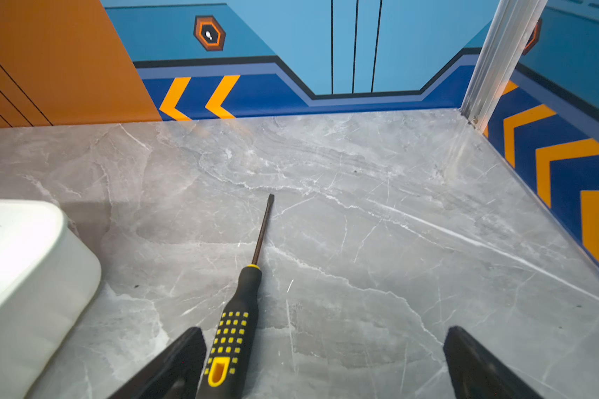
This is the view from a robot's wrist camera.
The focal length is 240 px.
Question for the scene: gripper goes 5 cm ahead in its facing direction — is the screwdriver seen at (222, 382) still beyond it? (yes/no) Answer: No
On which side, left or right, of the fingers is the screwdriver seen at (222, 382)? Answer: Left
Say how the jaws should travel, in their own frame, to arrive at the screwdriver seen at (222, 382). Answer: 6.5 cm to the left, 6.9 cm down and 2.3 cm forward
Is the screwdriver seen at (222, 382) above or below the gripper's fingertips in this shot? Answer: Below
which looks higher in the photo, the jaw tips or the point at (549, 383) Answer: The jaw tips
